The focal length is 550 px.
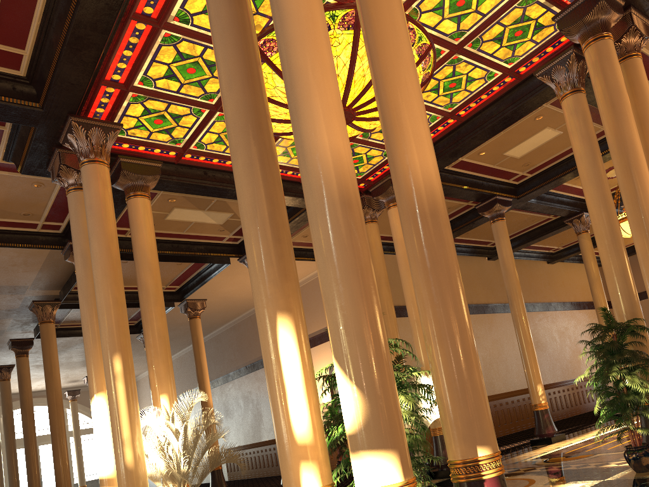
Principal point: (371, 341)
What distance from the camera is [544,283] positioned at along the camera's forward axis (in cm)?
2107

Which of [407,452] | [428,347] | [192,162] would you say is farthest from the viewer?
[192,162]

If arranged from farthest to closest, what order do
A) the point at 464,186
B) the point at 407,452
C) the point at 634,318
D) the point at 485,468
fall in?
the point at 464,186
the point at 634,318
the point at 485,468
the point at 407,452

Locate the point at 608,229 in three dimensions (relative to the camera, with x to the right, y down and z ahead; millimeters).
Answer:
(3344, -1562, 7700)

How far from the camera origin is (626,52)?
739 cm

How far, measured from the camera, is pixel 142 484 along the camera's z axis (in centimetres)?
678

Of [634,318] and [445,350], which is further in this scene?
[634,318]

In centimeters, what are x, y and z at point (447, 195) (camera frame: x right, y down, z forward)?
(174, -329, 1243)

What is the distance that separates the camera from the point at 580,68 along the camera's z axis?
8.01 meters

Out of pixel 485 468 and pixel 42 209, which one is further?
pixel 42 209

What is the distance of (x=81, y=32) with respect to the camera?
584 centimetres

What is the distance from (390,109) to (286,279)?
4.77ft

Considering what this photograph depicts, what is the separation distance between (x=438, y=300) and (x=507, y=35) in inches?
228

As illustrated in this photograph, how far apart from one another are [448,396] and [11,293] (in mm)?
14523

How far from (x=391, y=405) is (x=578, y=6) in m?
6.32

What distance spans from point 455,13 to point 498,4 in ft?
1.85

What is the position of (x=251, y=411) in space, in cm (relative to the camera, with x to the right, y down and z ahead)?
(-451, 273, 2149)

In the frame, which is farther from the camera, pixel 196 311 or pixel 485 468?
pixel 196 311

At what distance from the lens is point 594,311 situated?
23.1 metres

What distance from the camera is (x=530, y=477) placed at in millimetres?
8264

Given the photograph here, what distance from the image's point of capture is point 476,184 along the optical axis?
12.6 m

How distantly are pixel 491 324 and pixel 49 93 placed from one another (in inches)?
567

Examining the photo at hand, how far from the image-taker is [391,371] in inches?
130
